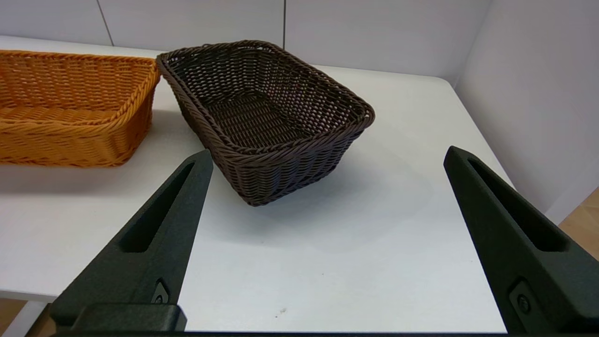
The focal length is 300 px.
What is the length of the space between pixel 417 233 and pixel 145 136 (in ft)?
1.539

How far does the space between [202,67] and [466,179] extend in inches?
21.49

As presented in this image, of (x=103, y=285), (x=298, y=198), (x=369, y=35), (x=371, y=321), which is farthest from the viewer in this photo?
(x=369, y=35)

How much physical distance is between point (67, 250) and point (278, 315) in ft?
0.863

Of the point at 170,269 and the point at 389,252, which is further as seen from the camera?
the point at 389,252

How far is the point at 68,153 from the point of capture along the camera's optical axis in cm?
43.1

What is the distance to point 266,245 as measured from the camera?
376 millimetres

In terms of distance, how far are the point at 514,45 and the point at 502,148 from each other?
0.195 m

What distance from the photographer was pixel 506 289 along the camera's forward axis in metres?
0.087

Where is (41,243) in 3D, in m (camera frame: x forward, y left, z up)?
(0.361, 0.311, -0.090)

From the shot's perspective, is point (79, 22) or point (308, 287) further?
point (79, 22)

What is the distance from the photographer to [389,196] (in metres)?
0.452

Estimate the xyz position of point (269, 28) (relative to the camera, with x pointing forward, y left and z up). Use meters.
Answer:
(0.744, 0.076, 0.346)

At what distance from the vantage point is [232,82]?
23.91 inches

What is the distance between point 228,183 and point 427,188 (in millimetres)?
306

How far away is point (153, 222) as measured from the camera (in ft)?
0.286

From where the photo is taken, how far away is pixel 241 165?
0.344 m

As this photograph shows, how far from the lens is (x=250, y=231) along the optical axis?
15.39 inches

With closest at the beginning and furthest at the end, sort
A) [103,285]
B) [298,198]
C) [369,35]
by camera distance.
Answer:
[103,285], [298,198], [369,35]

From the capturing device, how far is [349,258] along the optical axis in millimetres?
368

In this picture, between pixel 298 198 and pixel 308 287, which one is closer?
pixel 308 287

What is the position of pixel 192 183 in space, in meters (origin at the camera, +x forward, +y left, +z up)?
(0.098, 0.035, -0.005)

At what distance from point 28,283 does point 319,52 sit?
70.8 cm
